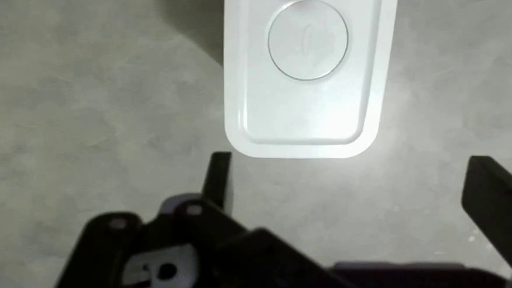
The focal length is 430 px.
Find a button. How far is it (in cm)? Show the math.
Location: (308, 40)
Edges: (278, 67), (337, 12)
Span in the image = √((337 - 278)² + (67 - 12)²) = 81 px
True span ≈ 5.0 cm
Distance = focal length · true span / span in the image = 430 · 5.0 / 81 = 26.5 cm
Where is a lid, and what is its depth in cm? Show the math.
Location: (301, 112)
Edges: (224, 30), (392, 34)
Span in the image = √((392 - 224)² + (34 - 30)²) = 168 px
True span ≈ 10.6 cm
Distance = focal length · true span / span in the image = 430 · 10.6 / 168 = 27.1 cm
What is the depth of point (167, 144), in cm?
46.1
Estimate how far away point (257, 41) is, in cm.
26.8
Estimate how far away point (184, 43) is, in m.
0.42
